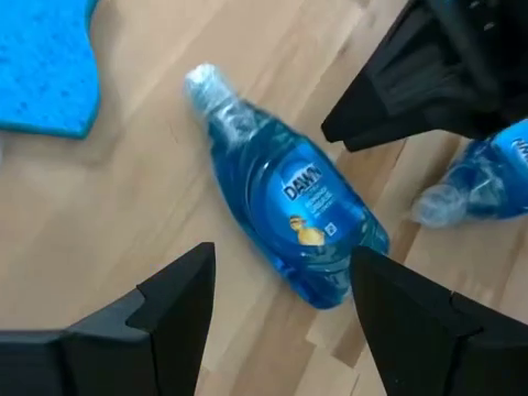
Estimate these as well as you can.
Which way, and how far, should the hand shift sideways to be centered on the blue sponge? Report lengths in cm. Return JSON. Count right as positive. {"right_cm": -13.9}
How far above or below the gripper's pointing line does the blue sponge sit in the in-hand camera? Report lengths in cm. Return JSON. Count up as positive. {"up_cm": 4.4}
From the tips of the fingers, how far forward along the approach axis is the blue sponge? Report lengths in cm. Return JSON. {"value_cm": 11.1}
